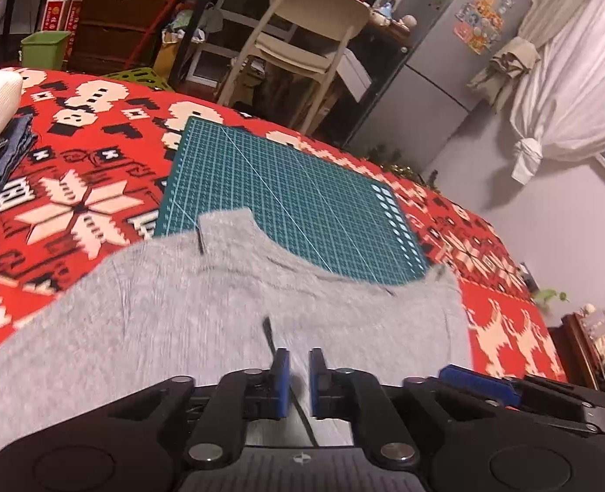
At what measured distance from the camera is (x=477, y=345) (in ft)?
1.05

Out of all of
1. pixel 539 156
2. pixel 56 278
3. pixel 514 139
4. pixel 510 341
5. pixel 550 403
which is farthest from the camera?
pixel 514 139

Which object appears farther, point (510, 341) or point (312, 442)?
point (510, 341)

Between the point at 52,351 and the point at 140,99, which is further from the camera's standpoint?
the point at 140,99

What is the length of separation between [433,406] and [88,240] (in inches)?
8.59

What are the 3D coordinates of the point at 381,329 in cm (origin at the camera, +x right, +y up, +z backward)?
(6.0, -6.3, -23.6)

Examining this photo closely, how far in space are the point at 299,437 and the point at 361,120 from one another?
1590mm

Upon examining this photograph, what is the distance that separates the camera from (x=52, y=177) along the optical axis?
0.20 metres

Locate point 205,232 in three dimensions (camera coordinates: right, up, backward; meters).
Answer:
(-0.066, 0.010, -0.215)

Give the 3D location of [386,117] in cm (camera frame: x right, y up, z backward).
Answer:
(41.8, 65.7, -152.1)

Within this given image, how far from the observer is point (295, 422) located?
16.5cm

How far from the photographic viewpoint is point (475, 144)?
5.022 feet

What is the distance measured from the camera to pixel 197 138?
0.32 metres

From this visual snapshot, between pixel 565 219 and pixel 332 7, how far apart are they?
3.939ft

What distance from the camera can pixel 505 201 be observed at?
1334 mm

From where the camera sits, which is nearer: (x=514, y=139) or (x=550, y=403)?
(x=550, y=403)

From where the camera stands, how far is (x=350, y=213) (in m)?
0.36

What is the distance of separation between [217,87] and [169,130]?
147.7 centimetres

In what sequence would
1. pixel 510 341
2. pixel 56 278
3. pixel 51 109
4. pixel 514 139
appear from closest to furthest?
pixel 56 278, pixel 51 109, pixel 510 341, pixel 514 139

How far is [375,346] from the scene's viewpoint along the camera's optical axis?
222 mm

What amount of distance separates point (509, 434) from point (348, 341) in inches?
6.50

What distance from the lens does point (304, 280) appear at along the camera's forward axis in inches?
9.12

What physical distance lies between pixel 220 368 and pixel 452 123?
1.80 m
